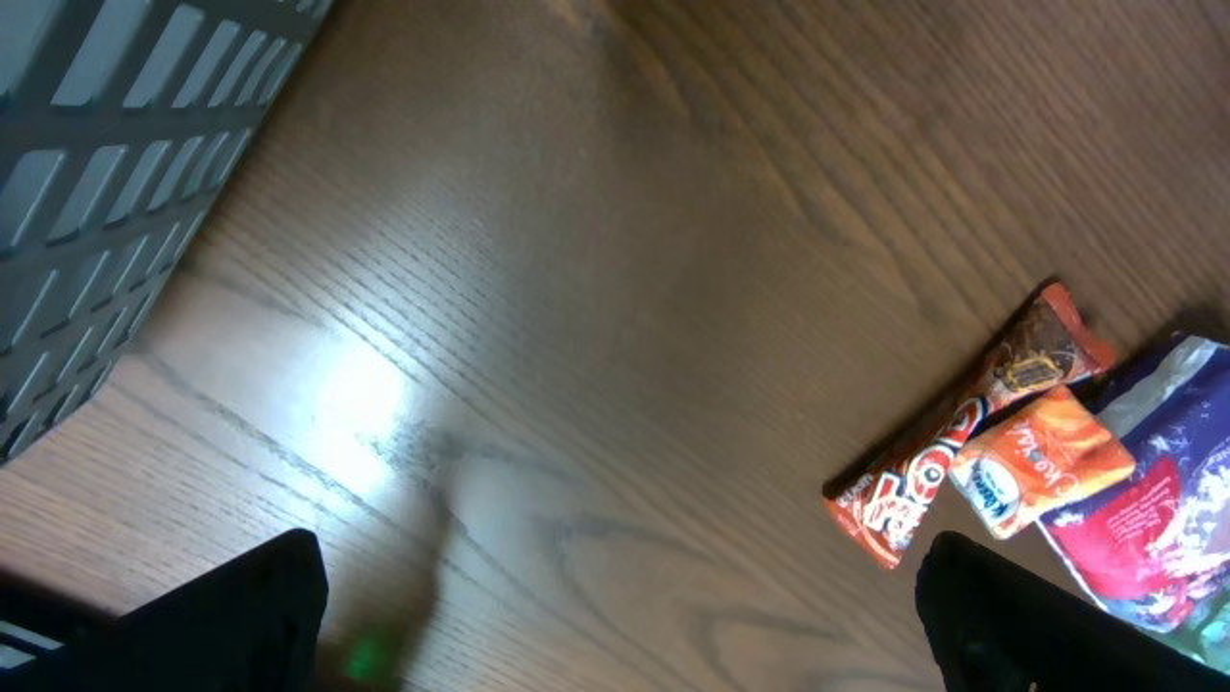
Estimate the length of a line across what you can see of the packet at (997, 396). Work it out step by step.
Actual size ≈ 16.9 cm
Endpoints: (850, 534), (1079, 321)
Size in pixels = sqrt((1079 - 850)^2 + (534 - 321)^2) = 313 px
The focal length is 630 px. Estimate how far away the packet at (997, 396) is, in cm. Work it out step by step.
Distance from the camera = focal length * actual size / size in pixels = 630 * 16.9 / 313 = 34.0 cm
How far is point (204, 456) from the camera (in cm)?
31.3
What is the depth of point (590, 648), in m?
0.377
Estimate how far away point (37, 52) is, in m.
0.104
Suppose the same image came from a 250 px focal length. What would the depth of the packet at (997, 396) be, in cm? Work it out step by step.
Distance from the camera = focal length * actual size / size in pixels = 250 * 16.9 / 313 = 13.5 cm
